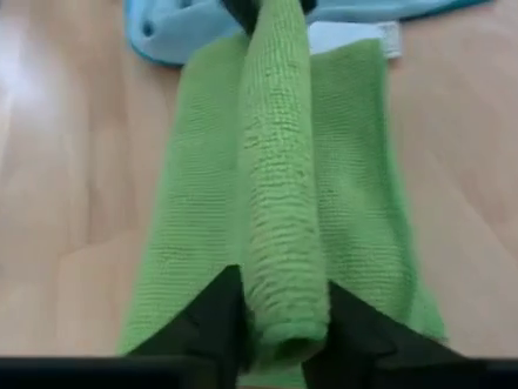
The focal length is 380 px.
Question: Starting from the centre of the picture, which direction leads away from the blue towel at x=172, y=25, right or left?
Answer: Right

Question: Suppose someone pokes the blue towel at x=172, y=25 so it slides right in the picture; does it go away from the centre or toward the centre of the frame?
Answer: Toward the centre

